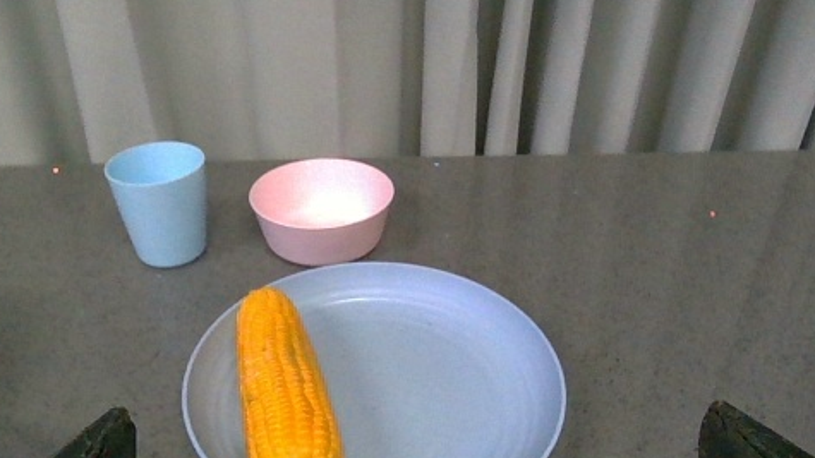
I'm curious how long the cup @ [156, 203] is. 10.3cm
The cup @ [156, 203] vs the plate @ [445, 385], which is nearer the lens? The plate
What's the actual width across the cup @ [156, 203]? 6.6cm
